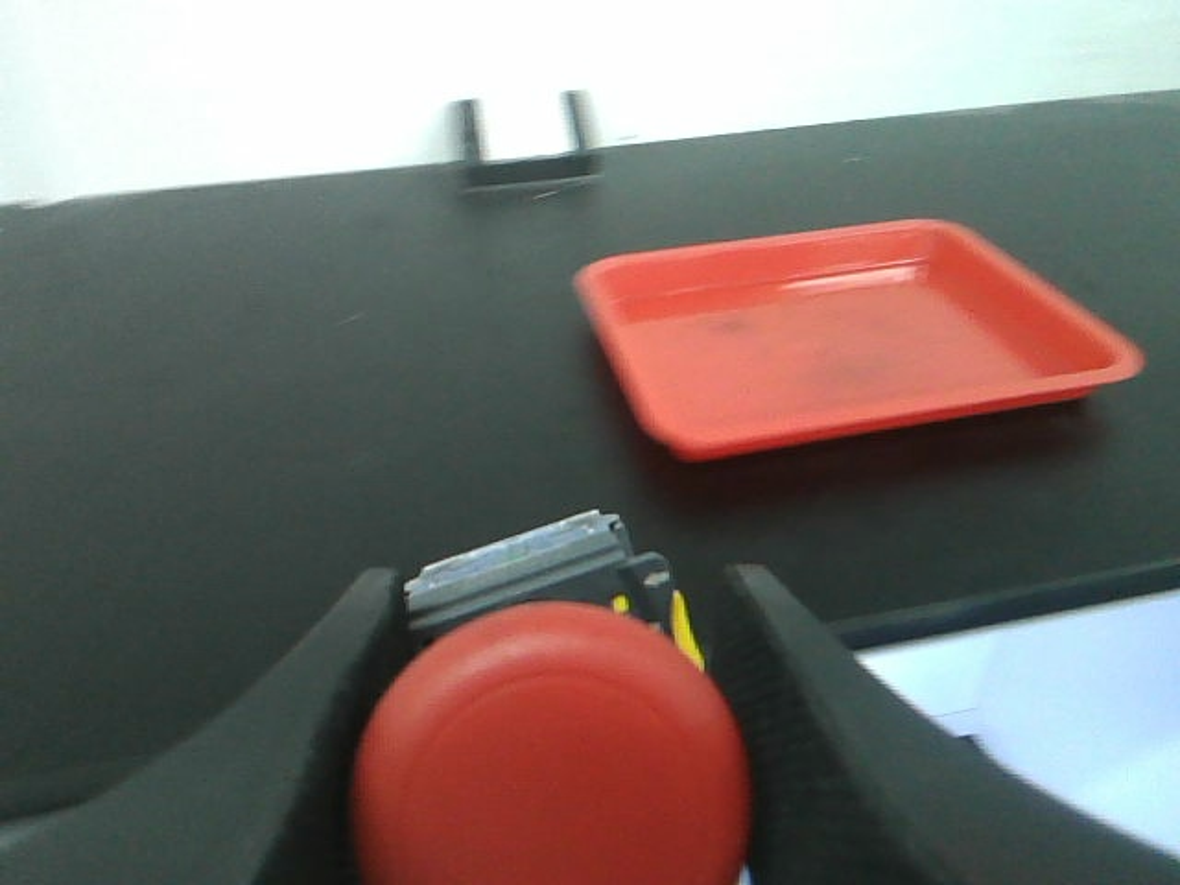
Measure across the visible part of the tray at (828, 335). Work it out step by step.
Actual size: about 33.4 cm
Edge pixels: (612, 364), (1075, 302)
Apparent size = sqrt((1075 - 612)^2 + (364 - 302)^2) = 467 px
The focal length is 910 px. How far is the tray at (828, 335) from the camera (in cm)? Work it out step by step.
Depth = focal length * actual size / apparent size = 910 * 33.4 / 467 = 65.1 cm
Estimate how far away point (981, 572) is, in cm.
48.4
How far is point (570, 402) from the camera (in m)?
0.630
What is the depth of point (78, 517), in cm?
55.2
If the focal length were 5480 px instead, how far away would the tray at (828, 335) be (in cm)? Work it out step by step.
Depth = focal length * actual size / apparent size = 5480 * 33.4 / 467 = 391.9 cm
